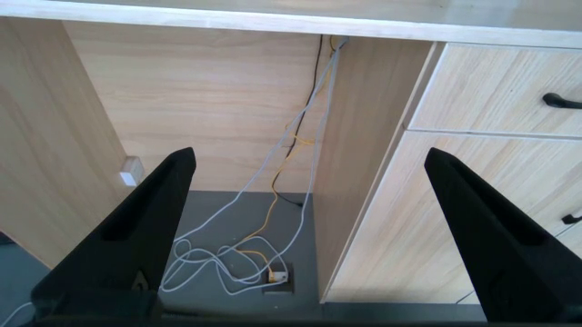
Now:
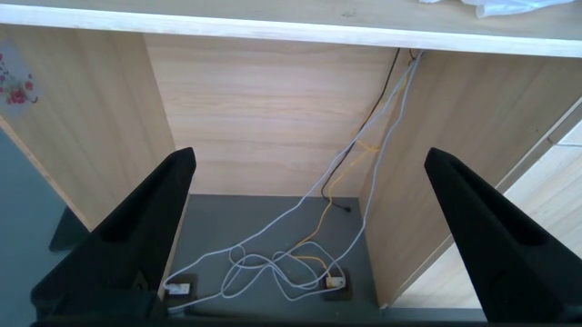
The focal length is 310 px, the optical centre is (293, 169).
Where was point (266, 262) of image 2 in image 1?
[210, 256]
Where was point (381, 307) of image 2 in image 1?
[320, 301]
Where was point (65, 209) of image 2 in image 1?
hidden
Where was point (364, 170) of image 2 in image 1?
[312, 165]
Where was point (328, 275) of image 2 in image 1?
[269, 270]
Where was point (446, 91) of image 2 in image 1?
[355, 82]
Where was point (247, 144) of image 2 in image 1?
[191, 138]
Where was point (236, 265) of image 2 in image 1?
[180, 259]
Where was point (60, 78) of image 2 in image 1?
out of view
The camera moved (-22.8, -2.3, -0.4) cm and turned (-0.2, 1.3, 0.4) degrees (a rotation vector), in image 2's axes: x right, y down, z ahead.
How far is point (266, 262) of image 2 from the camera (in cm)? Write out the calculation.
Same point in image 1: (210, 256)
Lens distortion: small
Corrected for the turn = (210, 256) rotated by (0.2, -1.3, -0.4) degrees = (203, 256)
Parallax in x = 203 - 266 = -63 px
Pixels from centre = 203 - 293 = -90 px
Depth = (focal length * move right - pixels from centre * move ahead) / parallax = (310 * (-22.8) - (-90) * (-0.4)) / (-63) = (-7068 - 36) / (-63) = -7104 / (-63) = 112.8 cm
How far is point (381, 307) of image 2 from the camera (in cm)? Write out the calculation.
Same point in image 1: (320, 301)
Lens distortion: small
Corrected for the turn = (320, 301) rotated by (0.2, -1.3, -0.4) degrees = (314, 299)
Parallax in x = 314 - 381 = -67 px
Pixels from centre = 314 - 293 = 21 px
Depth = (focal length * move right - pixels from centre * move ahead) / parallax = (310 * (-22.8) - 21 * (-0.4)) / (-67) = (-7068 - (-8.4)) / (-67) = -7059.6 / (-67) = 105.4 cm
